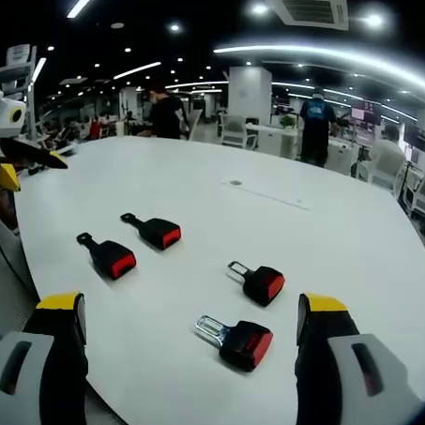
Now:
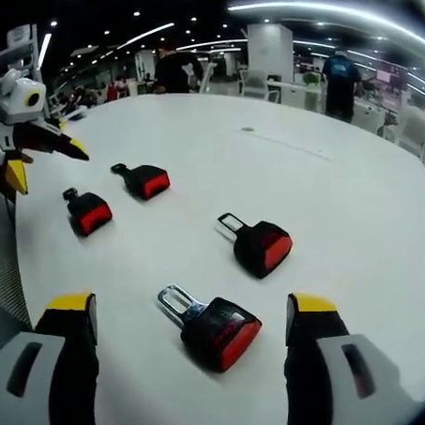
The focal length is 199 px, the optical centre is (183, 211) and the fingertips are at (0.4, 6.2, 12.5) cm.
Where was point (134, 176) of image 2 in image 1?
[150, 229]
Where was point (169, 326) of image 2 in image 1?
[205, 346]
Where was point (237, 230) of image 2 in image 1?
[244, 273]
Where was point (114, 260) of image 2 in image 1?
[147, 300]
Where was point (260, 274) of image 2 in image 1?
[264, 303]
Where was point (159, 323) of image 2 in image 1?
[196, 344]
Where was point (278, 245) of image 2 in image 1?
[275, 282]
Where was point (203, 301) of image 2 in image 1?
[230, 324]
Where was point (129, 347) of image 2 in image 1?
[175, 365]
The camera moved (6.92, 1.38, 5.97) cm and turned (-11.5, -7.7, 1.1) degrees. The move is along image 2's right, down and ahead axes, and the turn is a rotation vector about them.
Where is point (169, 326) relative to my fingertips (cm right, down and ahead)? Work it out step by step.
In image 1: (205, 346)
Lens distortion: too large to triangulate
Depth by eye ≈ 15.8 cm
Right of the camera ≈ -1.3 cm
Down from the camera ≈ 10.3 cm
Offset = (right, down, depth) − fingertips = (-1.3, 10.3, 15.8) − (0.4, 6.2, 12.5) = (-1.7, 4.1, 3.3) cm
If I closed now, would that point be between the fingertips? no
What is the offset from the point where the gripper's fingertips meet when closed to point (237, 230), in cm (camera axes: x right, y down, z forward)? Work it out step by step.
In image 1: (244, 273)
Lens distortion: too large to triangulate
Depth by eye ≈ 22.0 cm
Right of the camera = (x − centre x) × depth ÷ focal length = (237 − 183) × 22.0 ÷ 199 = 6.0 cm
Down from the camera = (y − centre y) × depth ÷ focal length = (230 − 211) × 22.0 ÷ 199 = 2.1 cm
Offset = (right, down, depth) − fingertips = (6.0, 2.1, 22.0) − (0.4, 6.2, 12.5) = (5.6, -4.1, 9.5) cm
If I closed now, would that point be between the fingertips? no
